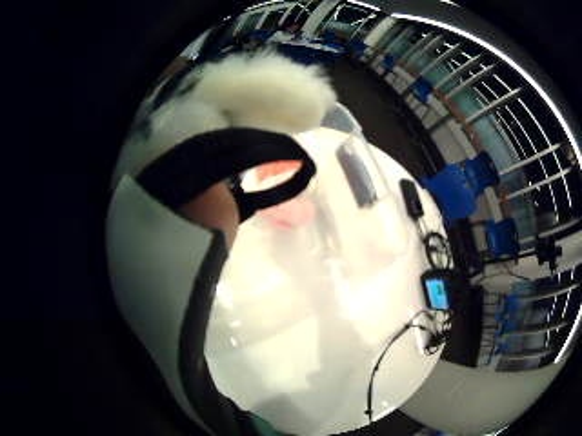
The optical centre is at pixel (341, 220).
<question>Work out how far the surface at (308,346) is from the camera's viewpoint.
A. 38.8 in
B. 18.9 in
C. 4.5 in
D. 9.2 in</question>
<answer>D</answer>
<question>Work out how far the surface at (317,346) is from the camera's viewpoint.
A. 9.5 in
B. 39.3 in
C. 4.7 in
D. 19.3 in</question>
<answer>A</answer>
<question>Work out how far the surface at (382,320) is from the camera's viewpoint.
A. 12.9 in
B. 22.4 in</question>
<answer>A</answer>
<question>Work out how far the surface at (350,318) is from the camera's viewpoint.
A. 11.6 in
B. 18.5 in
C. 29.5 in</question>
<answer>A</answer>
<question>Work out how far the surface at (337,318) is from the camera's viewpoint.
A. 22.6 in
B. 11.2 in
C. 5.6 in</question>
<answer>B</answer>
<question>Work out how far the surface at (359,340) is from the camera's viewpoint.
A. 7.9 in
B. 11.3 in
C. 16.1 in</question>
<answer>B</answer>
